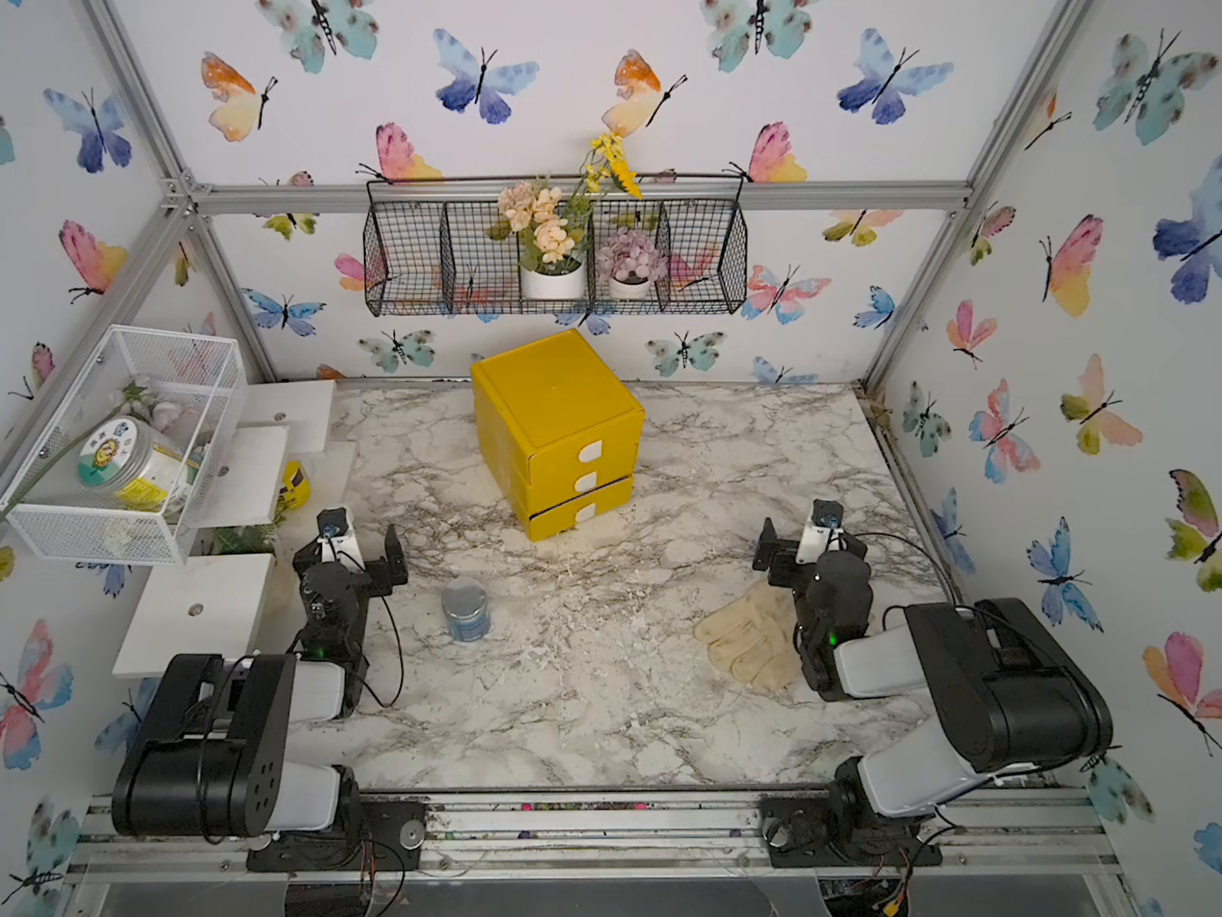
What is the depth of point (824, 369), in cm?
124.9
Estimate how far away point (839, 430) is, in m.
1.167
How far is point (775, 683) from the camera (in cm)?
86.4
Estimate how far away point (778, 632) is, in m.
0.913
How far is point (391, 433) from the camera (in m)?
1.162
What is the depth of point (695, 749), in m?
0.819
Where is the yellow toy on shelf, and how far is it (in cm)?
(295, 481), 99.4 cm
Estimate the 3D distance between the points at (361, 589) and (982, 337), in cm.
98.4
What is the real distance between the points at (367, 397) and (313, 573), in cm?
56.8
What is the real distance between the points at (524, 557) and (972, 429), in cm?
73.6
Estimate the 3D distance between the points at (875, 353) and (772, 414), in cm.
23.6
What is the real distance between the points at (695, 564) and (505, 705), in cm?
36.1
